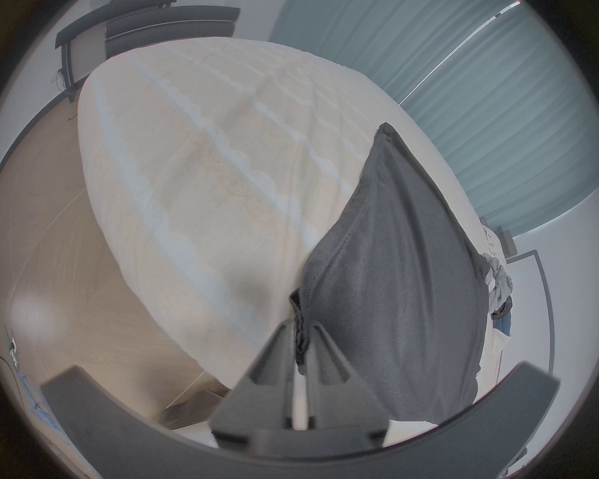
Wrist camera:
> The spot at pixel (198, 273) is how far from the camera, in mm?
Somewhere near 85 mm.
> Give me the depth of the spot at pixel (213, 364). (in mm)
Looks like 75 mm.
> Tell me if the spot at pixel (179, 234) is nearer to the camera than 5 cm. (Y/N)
N
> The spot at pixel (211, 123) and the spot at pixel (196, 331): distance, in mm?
165 mm
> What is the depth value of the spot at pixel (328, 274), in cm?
It's about 12.0 cm away.
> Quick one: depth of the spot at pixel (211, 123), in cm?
About 11.8 cm from the camera.
